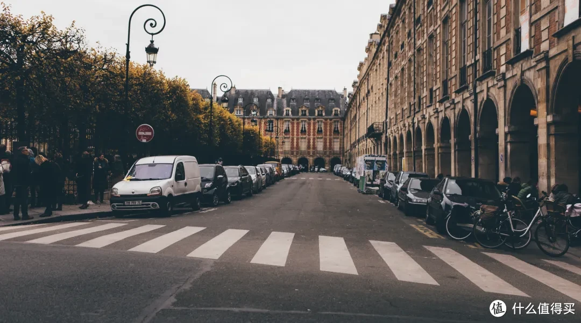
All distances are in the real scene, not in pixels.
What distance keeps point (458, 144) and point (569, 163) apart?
11.0 meters

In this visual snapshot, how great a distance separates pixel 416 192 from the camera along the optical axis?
16.6 meters

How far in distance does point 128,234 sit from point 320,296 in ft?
19.9

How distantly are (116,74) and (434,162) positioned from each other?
1911cm

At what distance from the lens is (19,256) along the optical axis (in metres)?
7.21

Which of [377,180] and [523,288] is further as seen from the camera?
[377,180]

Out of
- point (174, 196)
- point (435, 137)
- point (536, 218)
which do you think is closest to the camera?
point (536, 218)

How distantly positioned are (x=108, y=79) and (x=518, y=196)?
2025 cm

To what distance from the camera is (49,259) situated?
704 cm

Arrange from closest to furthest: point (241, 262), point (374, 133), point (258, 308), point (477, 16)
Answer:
1. point (258, 308)
2. point (241, 262)
3. point (477, 16)
4. point (374, 133)

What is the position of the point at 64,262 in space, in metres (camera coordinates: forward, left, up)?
(6.86, 3.10, -1.39)

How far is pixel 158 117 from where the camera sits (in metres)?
36.7

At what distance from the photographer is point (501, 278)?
700cm

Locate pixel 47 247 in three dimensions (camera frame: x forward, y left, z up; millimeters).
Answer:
(8094, 3944, -1399)

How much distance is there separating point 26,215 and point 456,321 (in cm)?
1111

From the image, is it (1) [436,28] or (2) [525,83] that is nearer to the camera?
(2) [525,83]

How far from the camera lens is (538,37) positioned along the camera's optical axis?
50.3 ft

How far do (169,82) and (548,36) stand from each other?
32.9 metres

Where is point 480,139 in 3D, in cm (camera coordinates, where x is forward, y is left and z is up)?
(2133, -812, 95)

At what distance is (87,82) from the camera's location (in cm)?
2356

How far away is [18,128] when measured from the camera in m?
18.3

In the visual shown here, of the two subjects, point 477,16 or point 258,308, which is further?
point 477,16

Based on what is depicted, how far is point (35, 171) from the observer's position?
517 inches
